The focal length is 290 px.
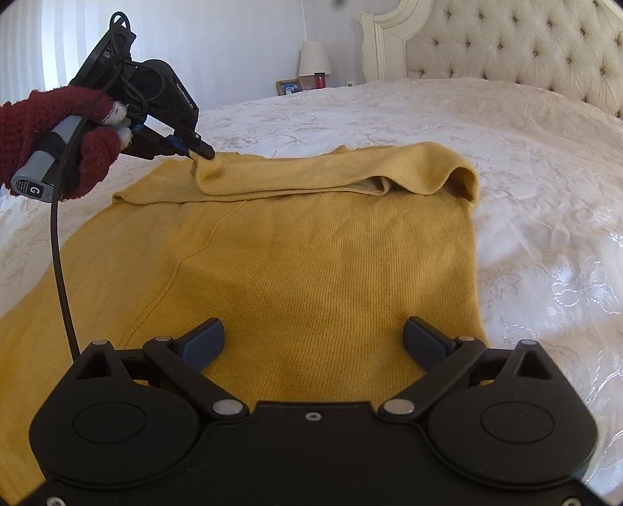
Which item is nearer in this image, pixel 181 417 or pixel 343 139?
pixel 181 417

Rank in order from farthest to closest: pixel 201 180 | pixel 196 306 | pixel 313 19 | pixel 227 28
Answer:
pixel 313 19 → pixel 227 28 → pixel 201 180 → pixel 196 306

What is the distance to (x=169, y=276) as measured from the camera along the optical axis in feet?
0.549

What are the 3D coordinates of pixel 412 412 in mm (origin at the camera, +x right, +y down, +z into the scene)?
(21, 34, 54)

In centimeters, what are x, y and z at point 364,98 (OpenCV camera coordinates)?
(17.0, -54.8, 89.4)

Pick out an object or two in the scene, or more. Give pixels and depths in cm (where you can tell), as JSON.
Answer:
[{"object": "mustard-yellow knitted sweater", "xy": [312, 265], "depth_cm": 16.7}, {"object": "red cup", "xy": [320, 80], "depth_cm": 134.7}, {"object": "lamp", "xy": [314, 58], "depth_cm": 143.0}, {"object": "black cable", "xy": [58, 273]}, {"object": "dark red glove", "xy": [32, 122]}, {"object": "folded sleeve", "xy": [296, 175], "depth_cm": 29.1}]

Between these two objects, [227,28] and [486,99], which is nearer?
[486,99]

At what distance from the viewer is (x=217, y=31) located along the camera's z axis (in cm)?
120.3

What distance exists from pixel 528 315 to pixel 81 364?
19.3 cm

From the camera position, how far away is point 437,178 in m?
0.234

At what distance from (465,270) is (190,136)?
269 millimetres

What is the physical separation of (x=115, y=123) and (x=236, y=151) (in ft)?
0.837

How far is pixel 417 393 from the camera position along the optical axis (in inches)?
2.37

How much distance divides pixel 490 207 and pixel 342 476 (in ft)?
0.839

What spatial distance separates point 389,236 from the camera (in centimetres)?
18.5

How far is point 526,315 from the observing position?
12.1 cm

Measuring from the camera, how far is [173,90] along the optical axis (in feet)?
0.637

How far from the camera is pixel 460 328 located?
0.390ft
